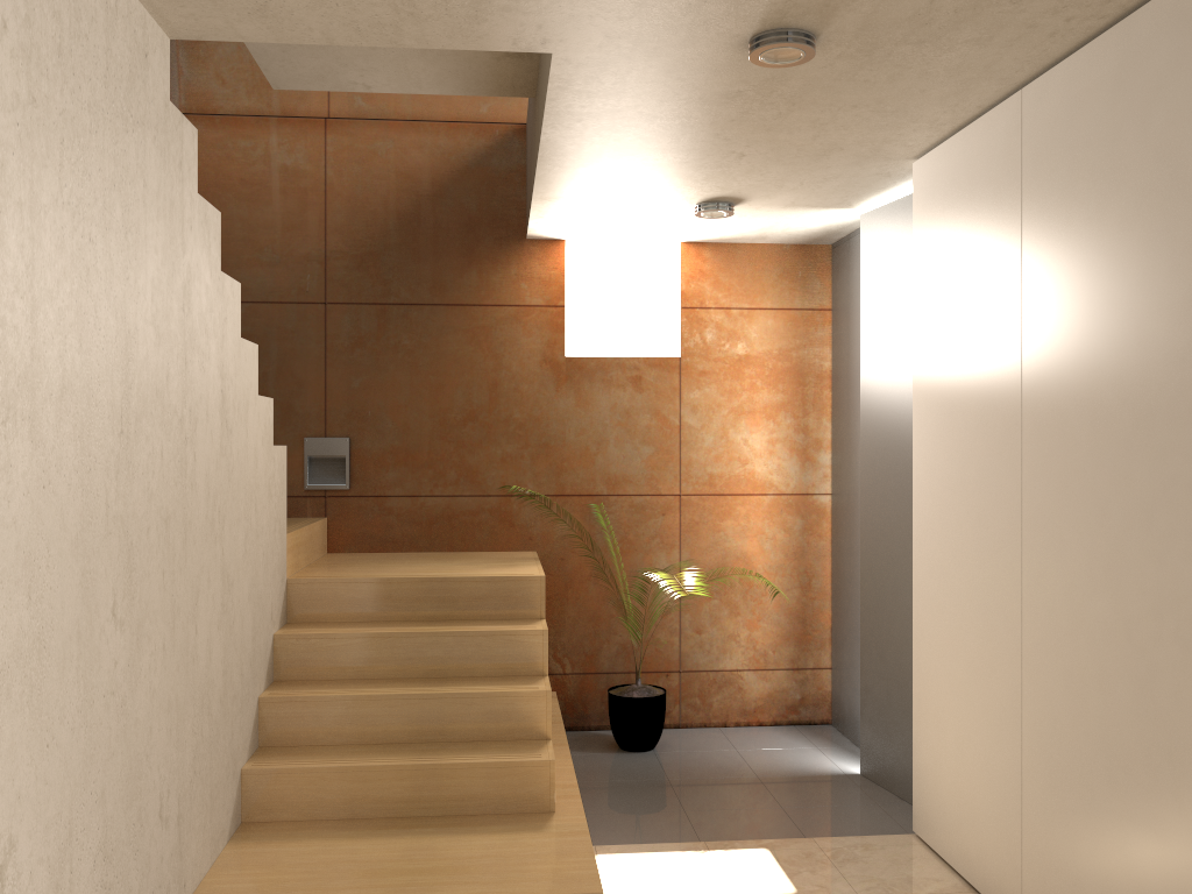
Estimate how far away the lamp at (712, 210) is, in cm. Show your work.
Opposite edges: (694, 210), (733, 210)
True size ≈ 17.2 cm
Apparent size = 733 - 694 = 39 px
Focal length ≈ 1030 px
Depth = focal length · true size / apparent size = 1030 · 17.2 / 39 = 454.3 cm
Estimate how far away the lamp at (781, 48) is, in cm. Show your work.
Opposite edges: (748, 48), (815, 48)
True size ≈ 17.5 cm
Apparent size = 815 - 748 = 67 px
Depth = focal length · true size / apparent size = 1030 · 17.5 / 67 = 269.0 cm
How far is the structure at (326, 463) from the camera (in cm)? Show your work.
Opposite edges: (326, 437), (326, 489)
True size ≈ 26.4 cm
Apparent size = 489 - 437 = 52 px
Depth = focal length · true size / apparent size = 1030 · 26.4 / 52 = 522.9 cm
